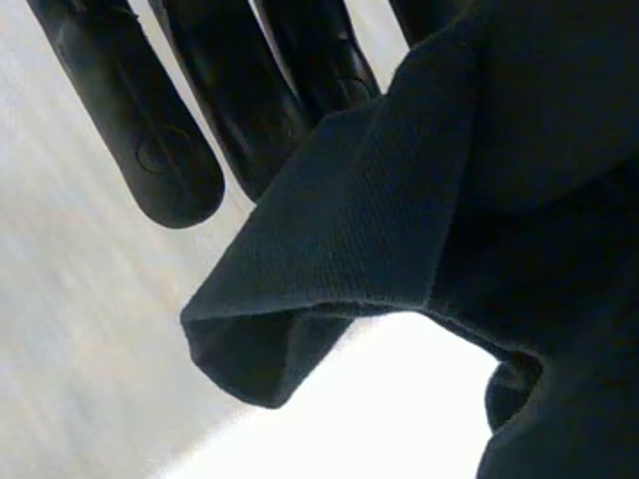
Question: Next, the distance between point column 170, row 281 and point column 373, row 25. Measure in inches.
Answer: Around 11.4 inches

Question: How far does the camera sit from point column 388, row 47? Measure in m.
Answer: Around 0.636 metres

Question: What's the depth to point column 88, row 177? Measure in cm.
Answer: Around 57.0 centimetres

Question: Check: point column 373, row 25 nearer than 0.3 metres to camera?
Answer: Nope

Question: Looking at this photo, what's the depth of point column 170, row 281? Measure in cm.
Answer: Around 59.4 centimetres

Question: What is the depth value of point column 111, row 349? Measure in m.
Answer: Around 0.584 metres

